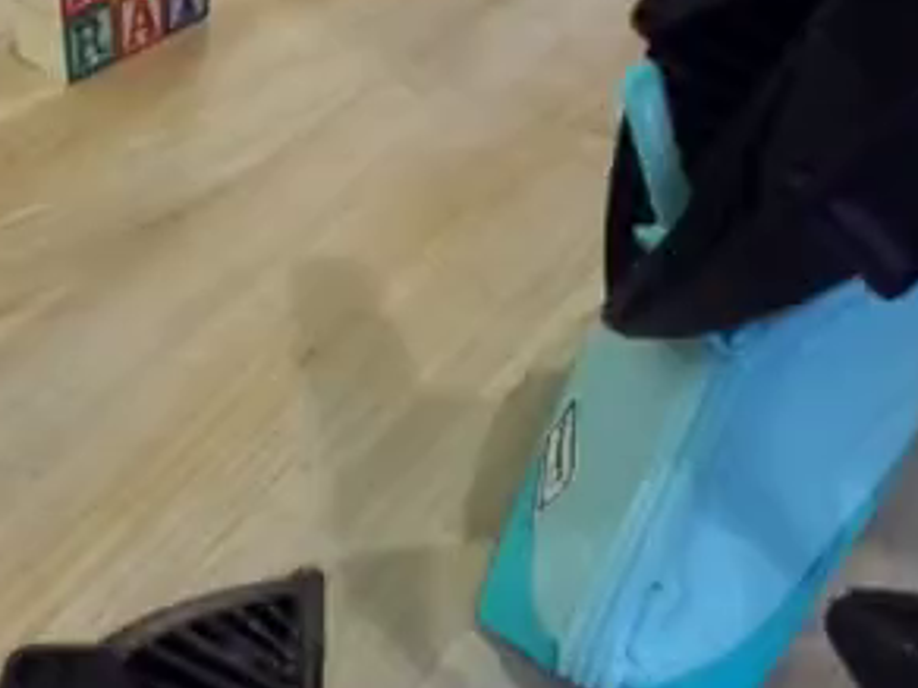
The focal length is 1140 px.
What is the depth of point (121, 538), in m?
0.33
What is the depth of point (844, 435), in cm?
28.7
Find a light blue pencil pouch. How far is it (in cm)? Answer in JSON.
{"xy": [721, 447], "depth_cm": 26.4}
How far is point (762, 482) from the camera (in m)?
0.28
